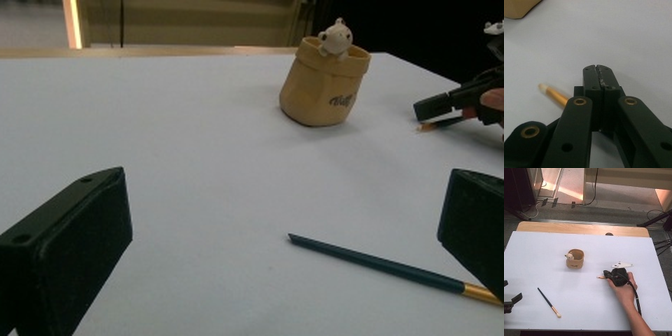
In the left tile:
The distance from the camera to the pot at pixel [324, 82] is 30.8 cm.
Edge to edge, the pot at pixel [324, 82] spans 7.6 cm.
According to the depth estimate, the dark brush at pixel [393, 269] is 19.3 cm from the camera.
